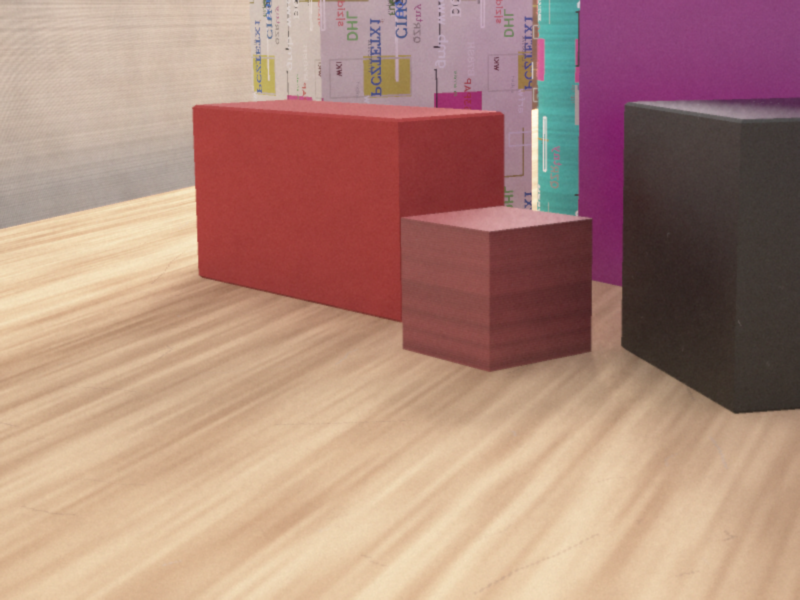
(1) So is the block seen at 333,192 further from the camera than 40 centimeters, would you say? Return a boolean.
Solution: true
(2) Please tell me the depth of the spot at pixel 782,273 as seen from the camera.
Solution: 34.9 centimeters
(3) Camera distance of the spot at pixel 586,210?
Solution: 52.9 centimeters
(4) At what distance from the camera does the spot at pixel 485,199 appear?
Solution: 47.7 centimeters
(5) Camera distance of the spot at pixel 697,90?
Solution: 47.7 centimeters
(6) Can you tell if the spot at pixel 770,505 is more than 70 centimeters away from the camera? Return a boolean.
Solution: false
